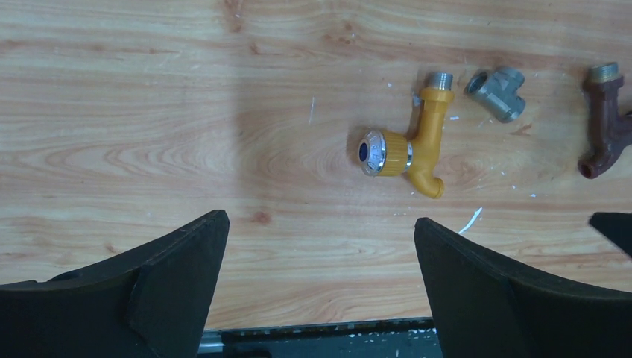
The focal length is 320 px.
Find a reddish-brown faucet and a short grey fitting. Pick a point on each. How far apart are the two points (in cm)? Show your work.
Reddish-brown faucet: pixel (609, 126), depth ≈ 30.0 cm
Short grey fitting: pixel (493, 87), depth ≈ 26.9 cm
Offset across the image ≈ 13.0 cm
Depth offset = 30.0 - 26.9 = 3.1 cm
Straight-line distance = sqrt(offset across the image^2 + depth offset^2) = sqrt(13.0^2 + 3.1^2) = 13.4 cm
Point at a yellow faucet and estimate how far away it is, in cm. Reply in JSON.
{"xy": [391, 156], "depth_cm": 25.4}
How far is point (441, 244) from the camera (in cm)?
11.6
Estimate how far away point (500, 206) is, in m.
0.327
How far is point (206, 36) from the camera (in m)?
0.246
